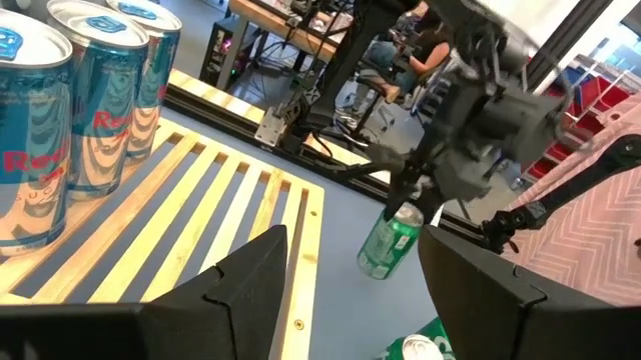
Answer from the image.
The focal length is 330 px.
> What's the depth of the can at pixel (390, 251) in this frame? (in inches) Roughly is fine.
Roughly 19 in
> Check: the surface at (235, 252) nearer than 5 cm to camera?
No
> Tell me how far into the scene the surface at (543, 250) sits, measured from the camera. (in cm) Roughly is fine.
Roughly 208 cm
